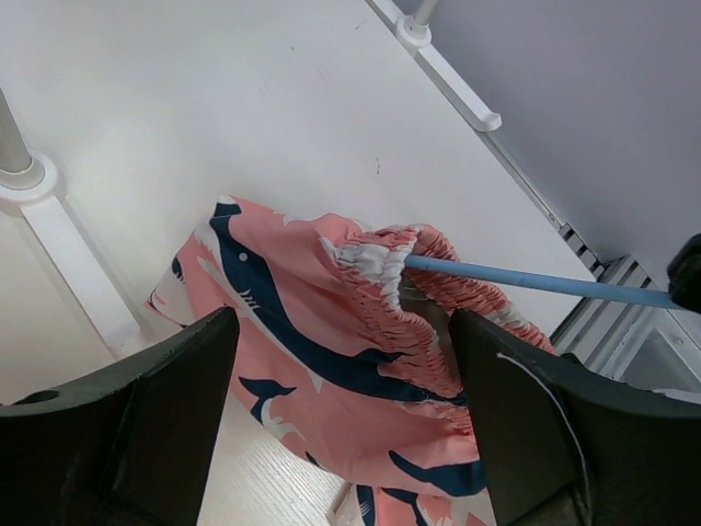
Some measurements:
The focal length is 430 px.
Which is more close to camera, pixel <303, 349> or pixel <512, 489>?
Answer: Of the two, pixel <303, 349> and pixel <512, 489>, the one nearest the camera is pixel <512, 489>.
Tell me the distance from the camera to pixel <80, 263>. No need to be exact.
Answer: The distance from the camera to pixel <80, 263> comes out to 0.37 m.
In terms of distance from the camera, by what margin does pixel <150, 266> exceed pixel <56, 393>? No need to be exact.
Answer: In this image, pixel <150, 266> is behind pixel <56, 393> by roughly 0.33 m.
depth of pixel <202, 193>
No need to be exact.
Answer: Seen from the camera, pixel <202, 193> lies at a depth of 0.44 m.
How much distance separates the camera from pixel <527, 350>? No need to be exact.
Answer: The camera depth at pixel <527, 350> is 0.10 m.
